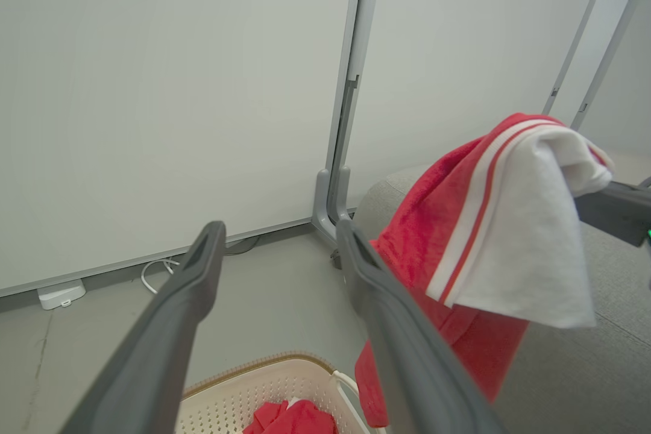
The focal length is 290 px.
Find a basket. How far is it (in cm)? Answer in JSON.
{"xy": [288, 375], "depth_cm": 45.7}
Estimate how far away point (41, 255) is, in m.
0.610
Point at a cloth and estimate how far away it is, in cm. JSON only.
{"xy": [296, 418], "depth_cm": 42.3}
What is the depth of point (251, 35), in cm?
59.9
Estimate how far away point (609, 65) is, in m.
1.024
